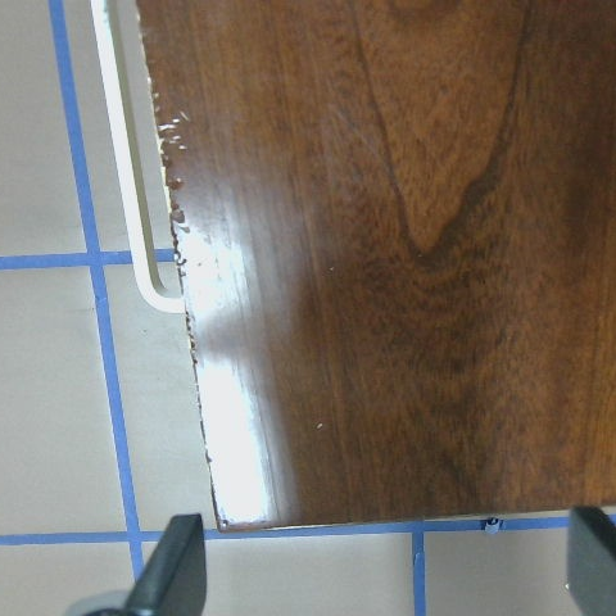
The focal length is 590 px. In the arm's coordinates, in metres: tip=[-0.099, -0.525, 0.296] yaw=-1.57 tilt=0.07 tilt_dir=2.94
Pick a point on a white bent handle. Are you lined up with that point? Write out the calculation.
White bent handle: pixel (166, 300)
Going straight down, the gripper lands at: (370, 408)
Gap right in the picture ≈ -0.100 m
Gap up in the picture ≈ 0.038 m
Picture right, in the arm's axes = (cos(yaw), sin(yaw)) = (cos(-1.57), sin(-1.57)) = (0.001, -1.000)
Picture up, in the arm's axes = (-sin(yaw), cos(yaw)) = (1.000, 0.001)
Move = gap right * picture right + gap up * picture up = -0.100 * (0.001, -1.000) + 0.038 * (1.000, 0.001) = (0.038, 0.100) m
Target = tip + move = (-0.099, -0.525) + (0.038, 0.100) = (-0.061, -0.425) m
Length of the move = sqrt(0.038^2 + 0.100^2) = 0.107 m
Lined up (within 0.02 m)? 0.107 >= 0.02, so no
